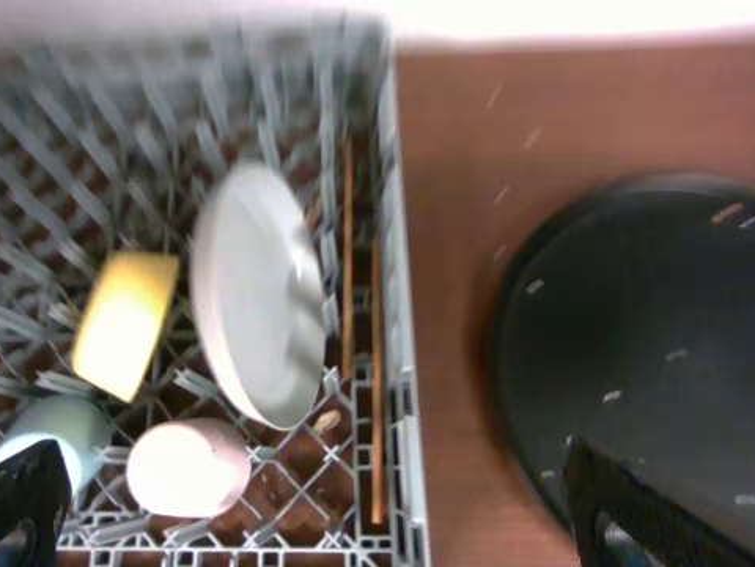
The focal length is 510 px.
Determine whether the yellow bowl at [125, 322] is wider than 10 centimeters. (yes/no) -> No.
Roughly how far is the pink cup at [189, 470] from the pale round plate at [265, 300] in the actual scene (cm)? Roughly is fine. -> 13 centimeters.
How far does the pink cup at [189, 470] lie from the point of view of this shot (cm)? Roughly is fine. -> 33 centimeters.
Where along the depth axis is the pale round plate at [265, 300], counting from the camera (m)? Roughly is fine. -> 0.39 meters.
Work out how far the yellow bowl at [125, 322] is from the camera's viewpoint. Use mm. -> 370 millimeters.
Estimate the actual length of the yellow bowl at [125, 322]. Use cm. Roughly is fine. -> 11 centimeters.
